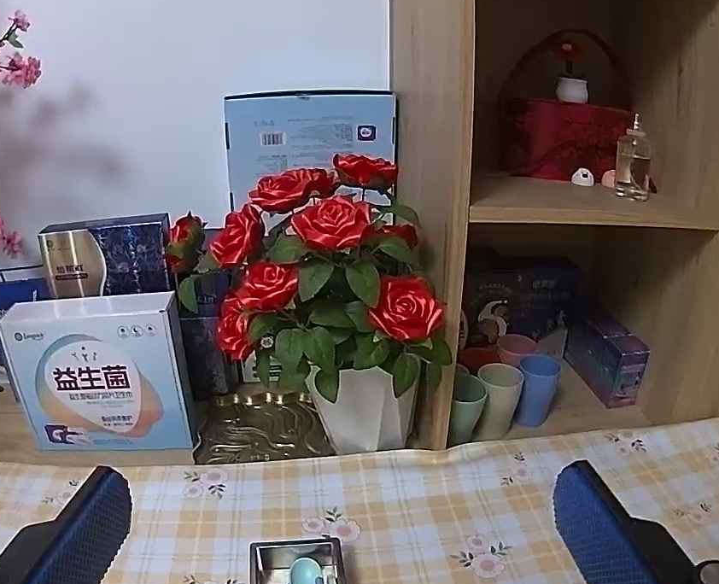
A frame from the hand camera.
What's the depth of the surface at (640,321) in this frame? Report lengths in centimetres.
84.7 centimeters
What's the depth of the surface at (408,24) in this frame? Report lengths in centimetres.
70.1 centimeters
What's the depth of the surface at (123,98) in this frame? Report lengths in centimetres.
81.9 centimeters
